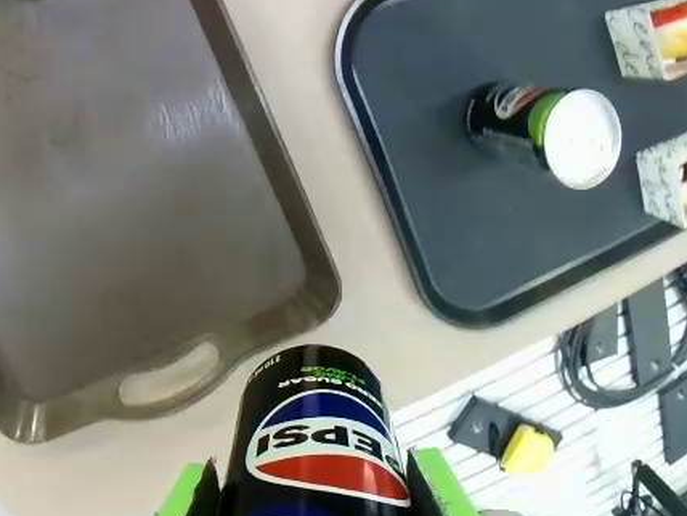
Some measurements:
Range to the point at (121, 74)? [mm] 347 millimeters
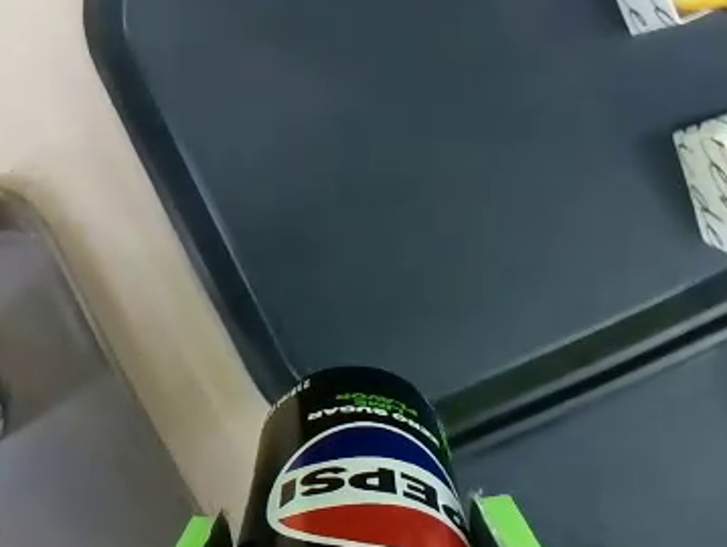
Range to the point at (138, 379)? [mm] 325 millimeters
